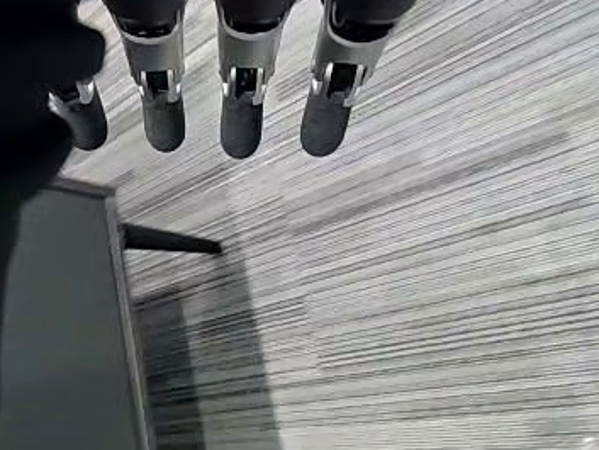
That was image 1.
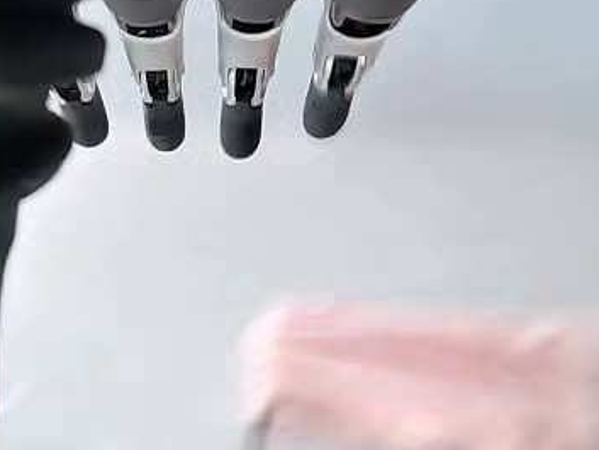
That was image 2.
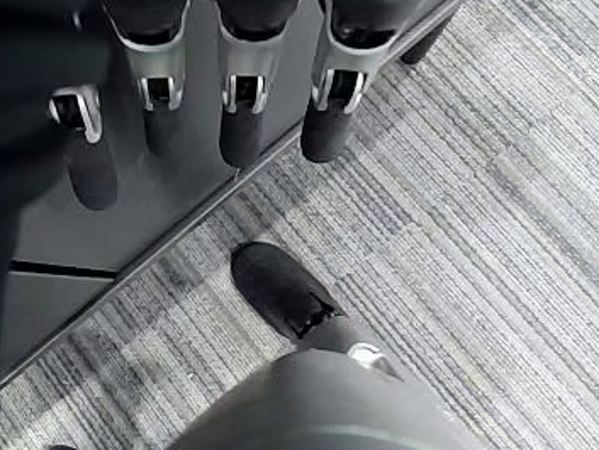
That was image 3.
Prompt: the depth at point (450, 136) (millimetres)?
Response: 615mm.

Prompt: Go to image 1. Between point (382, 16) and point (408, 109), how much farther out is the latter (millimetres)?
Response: 612mm.

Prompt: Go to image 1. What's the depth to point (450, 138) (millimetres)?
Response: 695mm.

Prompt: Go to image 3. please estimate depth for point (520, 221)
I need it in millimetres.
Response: 601mm.

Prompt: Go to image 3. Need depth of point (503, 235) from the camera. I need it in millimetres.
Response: 598mm.

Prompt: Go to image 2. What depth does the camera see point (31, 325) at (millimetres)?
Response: 781mm.

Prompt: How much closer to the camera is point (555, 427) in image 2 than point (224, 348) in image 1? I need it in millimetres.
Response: 214mm.

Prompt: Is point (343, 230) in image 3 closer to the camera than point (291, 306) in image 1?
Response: Yes.

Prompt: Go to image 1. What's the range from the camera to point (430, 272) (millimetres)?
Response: 685mm.

